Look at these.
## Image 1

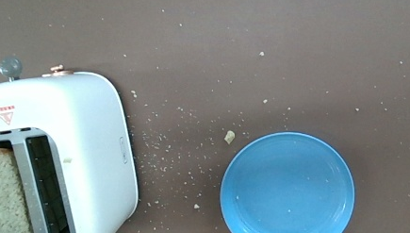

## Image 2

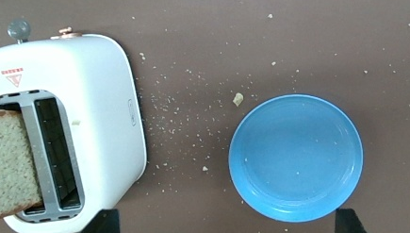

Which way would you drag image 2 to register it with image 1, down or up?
Down.

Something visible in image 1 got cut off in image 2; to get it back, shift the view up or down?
Up.

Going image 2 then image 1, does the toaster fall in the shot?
Yes.

